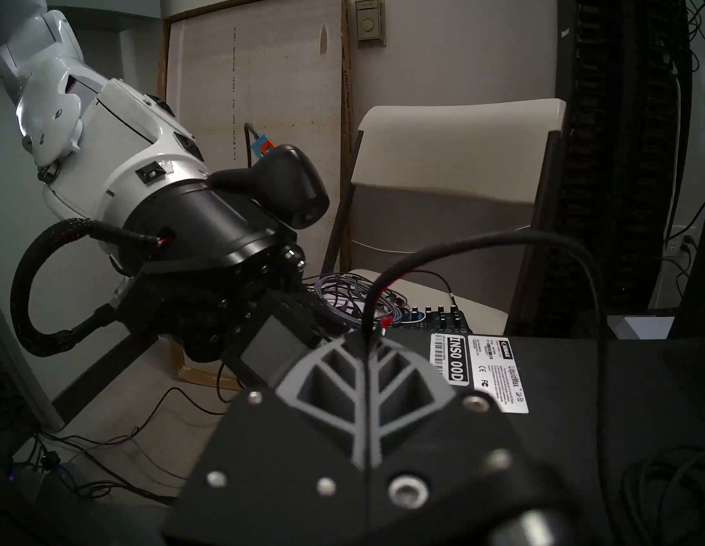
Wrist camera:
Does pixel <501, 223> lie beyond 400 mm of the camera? Yes.
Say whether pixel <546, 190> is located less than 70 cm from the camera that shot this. Yes.
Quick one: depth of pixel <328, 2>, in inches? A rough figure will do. 29 in.
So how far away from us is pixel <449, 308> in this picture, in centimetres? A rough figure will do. 66 cm.
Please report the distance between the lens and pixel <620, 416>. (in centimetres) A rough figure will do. 16 cm.
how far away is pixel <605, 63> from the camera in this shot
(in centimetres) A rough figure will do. 63 cm.
